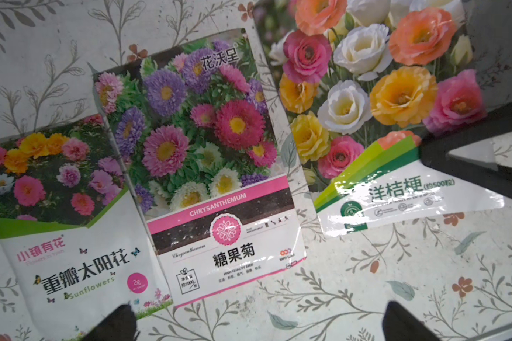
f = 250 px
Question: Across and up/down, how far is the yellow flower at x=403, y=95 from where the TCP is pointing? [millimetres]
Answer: right by 94 millimetres, up by 60 millimetres

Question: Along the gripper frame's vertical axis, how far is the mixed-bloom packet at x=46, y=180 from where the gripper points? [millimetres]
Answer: up by 6 millimetres

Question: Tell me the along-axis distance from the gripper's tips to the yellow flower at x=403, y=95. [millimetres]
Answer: 98 millimetres

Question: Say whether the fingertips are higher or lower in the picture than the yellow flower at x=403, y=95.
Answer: lower

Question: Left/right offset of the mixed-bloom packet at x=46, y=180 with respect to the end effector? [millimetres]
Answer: left by 149 millimetres

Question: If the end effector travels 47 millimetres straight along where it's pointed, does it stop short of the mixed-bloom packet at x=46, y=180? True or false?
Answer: true

